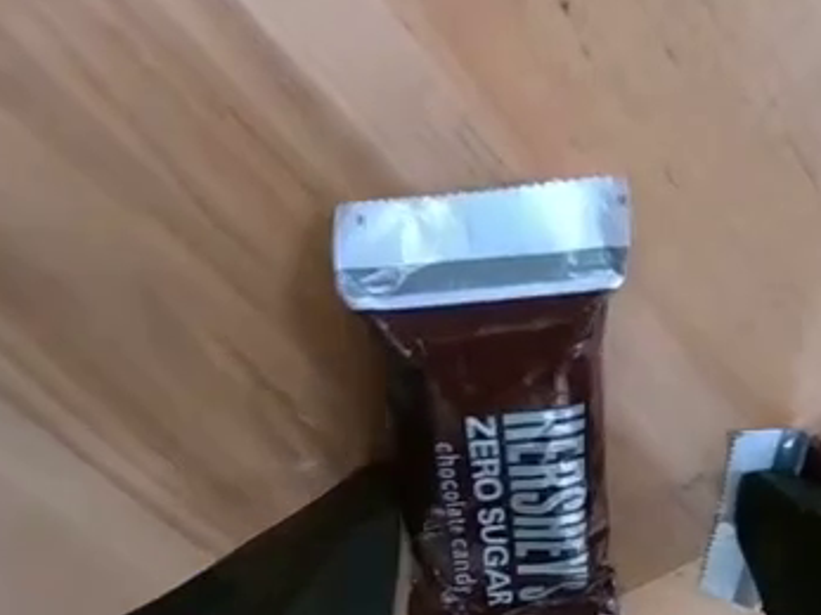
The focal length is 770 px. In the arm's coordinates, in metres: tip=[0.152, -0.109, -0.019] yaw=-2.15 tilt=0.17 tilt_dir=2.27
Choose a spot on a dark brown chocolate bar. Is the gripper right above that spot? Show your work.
Dark brown chocolate bar: pixel (500, 469)
Where the gripper would land: (587, 492)
Offset right in the image ≈ -0.012 m
Offset up in the image ≈ 0.013 m
Image right, in the arm's axes = (cos(yaw), sin(yaw)) = (cos(-2.15), sin(-2.15)) = (-0.547, -0.837)
Image up, in the arm's axes = (-sin(yaw), cos(yaw)) = (0.837, -0.547)
Move = offset right × image right + offset up × image up = -0.012 × (-0.547, -0.837) + 0.013 × (0.837, -0.547) = (0.017, 0.003) m
Goal = tip + move = (0.152, -0.109) + (0.017, 0.003) = (0.169, -0.106) m
Distance to move = √(0.017² + 0.003²) = 0.017 m
Lined up (within 0.02 m)? 0.017 < 0.02, so yes
